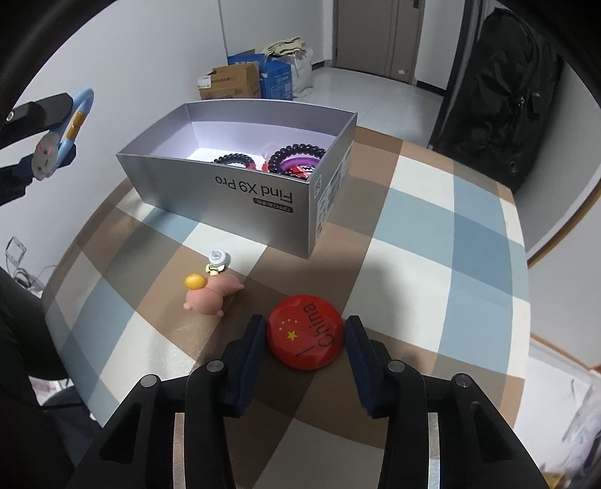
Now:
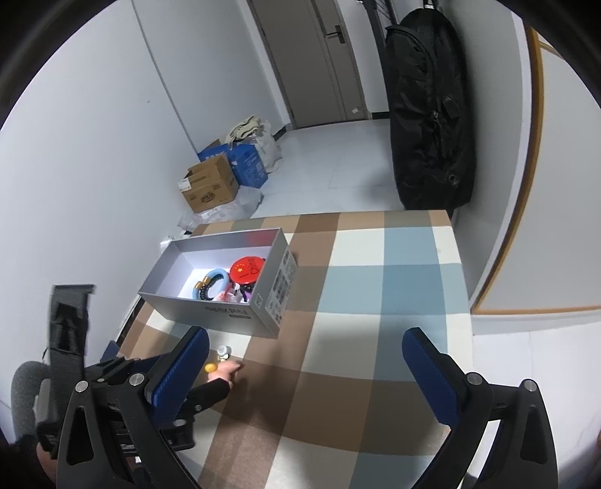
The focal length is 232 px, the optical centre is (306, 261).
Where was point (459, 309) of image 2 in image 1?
[523, 296]
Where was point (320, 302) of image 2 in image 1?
[377, 227]
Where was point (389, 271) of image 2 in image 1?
[459, 223]
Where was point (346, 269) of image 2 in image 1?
[410, 199]
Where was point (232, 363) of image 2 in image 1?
[229, 280]
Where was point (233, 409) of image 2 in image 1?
[215, 358]
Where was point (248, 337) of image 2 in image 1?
[262, 247]
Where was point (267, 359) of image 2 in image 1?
[286, 285]
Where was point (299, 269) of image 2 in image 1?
[350, 179]
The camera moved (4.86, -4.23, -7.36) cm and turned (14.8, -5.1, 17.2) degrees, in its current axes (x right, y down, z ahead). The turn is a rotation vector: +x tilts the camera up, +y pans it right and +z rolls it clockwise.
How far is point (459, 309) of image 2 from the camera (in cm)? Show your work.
Same point in image 1: (523, 296)
Lens distortion: too large to triangulate
Estimated depth ≈ 17.8 cm
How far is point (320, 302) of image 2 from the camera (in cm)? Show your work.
Same point in image 1: (377, 227)
Lens distortion: small
Corrected for the turn = (377, 227) rotated by (-14.8, 5.1, -17.2) degrees = (394, 263)
Disparity in x = 394 − 320 = 74 px
Pixels from centre = 394 − 306 = 88 px
Depth = (focal length × move right − pixels from centre × move ahead) / disparity = (232 × 4.86 − 88 × (-7.36)) / 74 = (1127.52 − (-647.68)) / 74 = 1775.2 / 74 = 24.0 cm
